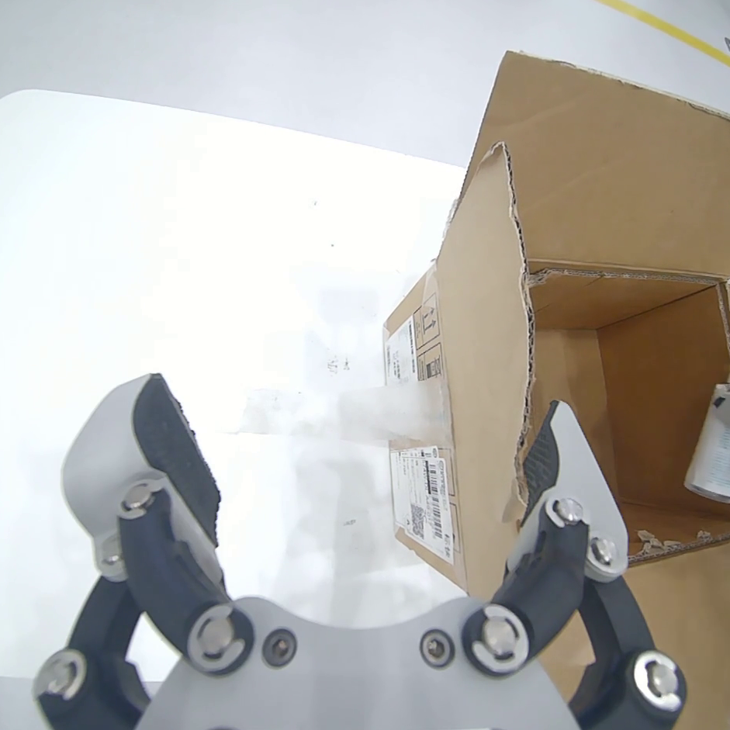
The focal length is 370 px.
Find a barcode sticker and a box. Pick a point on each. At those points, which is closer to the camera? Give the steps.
Barcode sticker: at (429, 495), depth ≈ 28.6 cm
Box: at (475, 378), depth ≈ 20.0 cm
Compare the depths: 20.0 < 28.6
Closer to the camera: box
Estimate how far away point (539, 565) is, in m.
0.07
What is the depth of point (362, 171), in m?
0.44
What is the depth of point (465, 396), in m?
0.21
